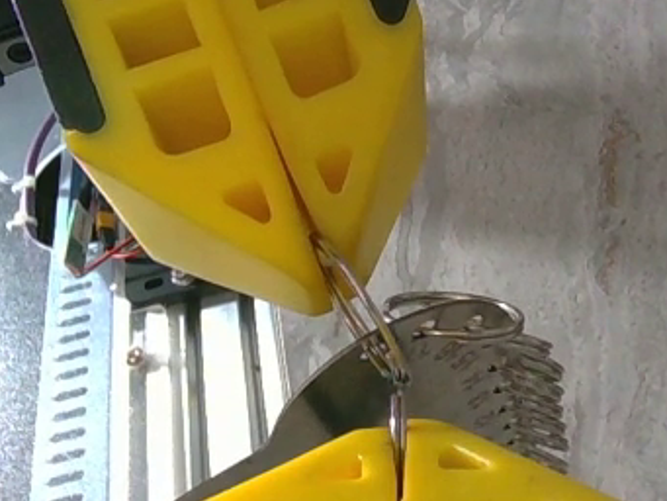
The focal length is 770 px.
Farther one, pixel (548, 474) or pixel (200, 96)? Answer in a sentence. Pixel (200, 96) sits farther back.
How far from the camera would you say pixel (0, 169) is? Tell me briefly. Around 20.3 inches.
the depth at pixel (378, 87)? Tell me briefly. Depth: 4.0 inches.
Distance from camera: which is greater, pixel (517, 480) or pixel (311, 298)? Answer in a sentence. It would be pixel (311, 298).
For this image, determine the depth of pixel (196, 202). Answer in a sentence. The depth is 3.9 inches.
